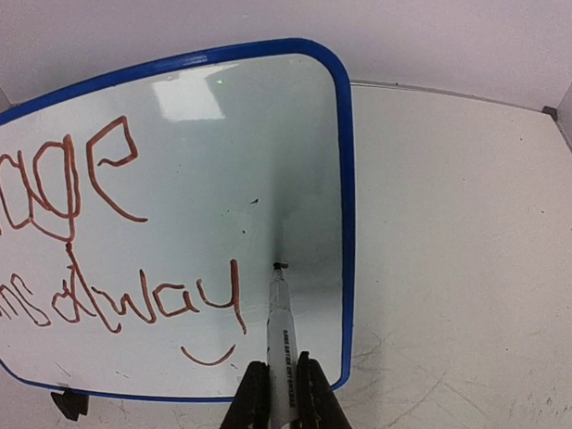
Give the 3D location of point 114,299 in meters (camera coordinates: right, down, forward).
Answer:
(-0.094, 0.047, 0.154)

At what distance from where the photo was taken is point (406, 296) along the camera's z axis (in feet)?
0.850

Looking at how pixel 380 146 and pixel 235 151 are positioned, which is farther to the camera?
pixel 380 146

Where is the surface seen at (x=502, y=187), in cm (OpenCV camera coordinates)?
(25.4, -3.2, 31.7)

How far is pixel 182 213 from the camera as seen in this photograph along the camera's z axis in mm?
134

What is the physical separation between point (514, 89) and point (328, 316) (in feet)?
1.633

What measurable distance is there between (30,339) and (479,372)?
0.358m

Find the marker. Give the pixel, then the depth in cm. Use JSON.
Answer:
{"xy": [279, 329], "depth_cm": 10.5}

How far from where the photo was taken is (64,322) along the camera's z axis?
0.162 m

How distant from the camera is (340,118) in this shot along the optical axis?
0.118 metres

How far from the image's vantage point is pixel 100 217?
0.432ft

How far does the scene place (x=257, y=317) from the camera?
6.40 inches

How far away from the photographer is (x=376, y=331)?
9.60 inches

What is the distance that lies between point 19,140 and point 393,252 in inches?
11.47

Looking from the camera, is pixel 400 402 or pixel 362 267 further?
pixel 362 267

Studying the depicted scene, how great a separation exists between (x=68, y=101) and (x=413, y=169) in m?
0.326

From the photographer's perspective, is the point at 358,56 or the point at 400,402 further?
the point at 358,56

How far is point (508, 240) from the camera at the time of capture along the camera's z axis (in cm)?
27.9
